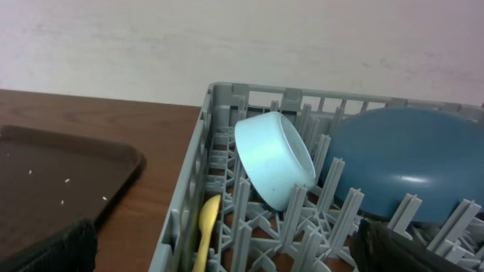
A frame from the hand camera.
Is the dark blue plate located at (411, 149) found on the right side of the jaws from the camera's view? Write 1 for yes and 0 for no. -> 1
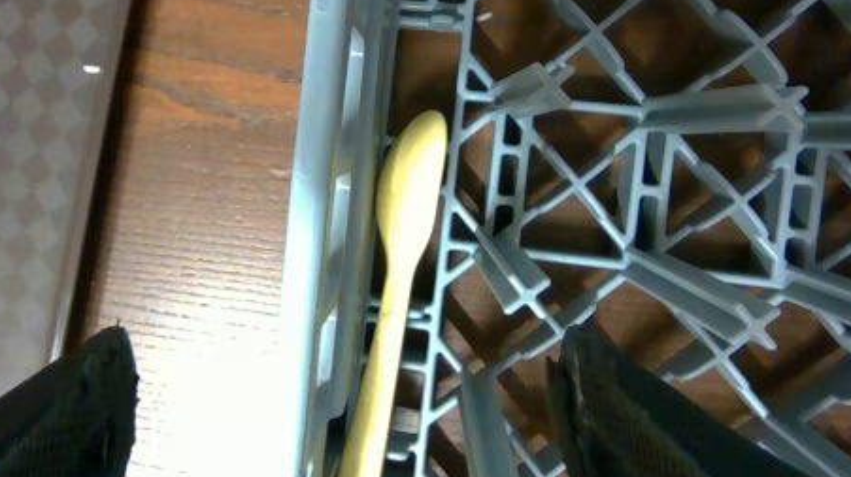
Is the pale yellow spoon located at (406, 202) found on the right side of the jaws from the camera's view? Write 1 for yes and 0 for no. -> 1
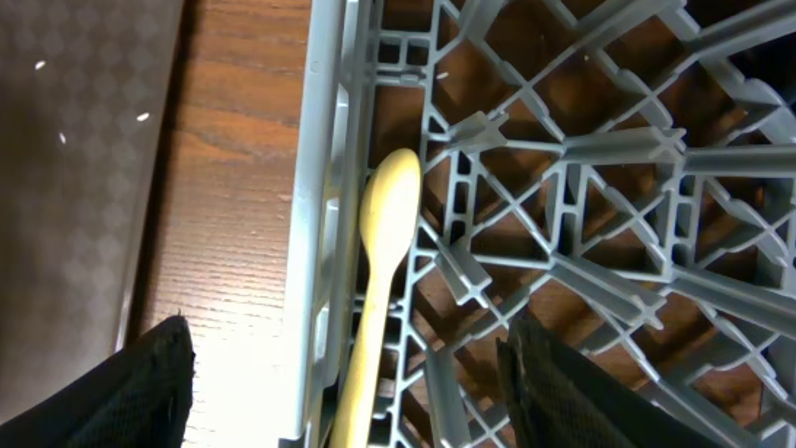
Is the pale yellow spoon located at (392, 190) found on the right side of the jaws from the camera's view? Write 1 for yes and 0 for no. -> 1
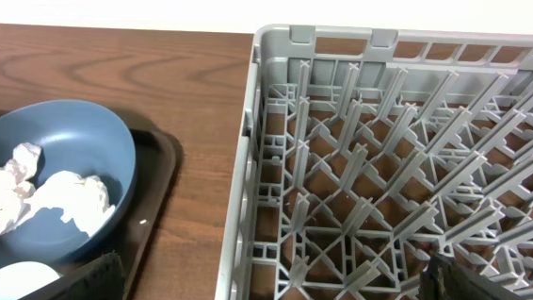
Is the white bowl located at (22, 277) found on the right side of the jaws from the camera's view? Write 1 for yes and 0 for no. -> 0
